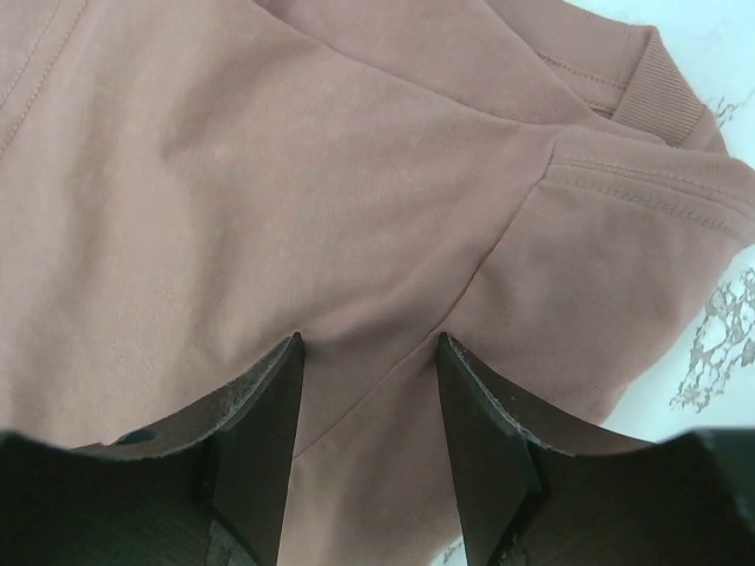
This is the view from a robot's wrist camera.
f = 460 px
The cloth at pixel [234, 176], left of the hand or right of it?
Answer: Left.
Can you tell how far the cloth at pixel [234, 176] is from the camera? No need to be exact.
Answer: 0.15 meters.
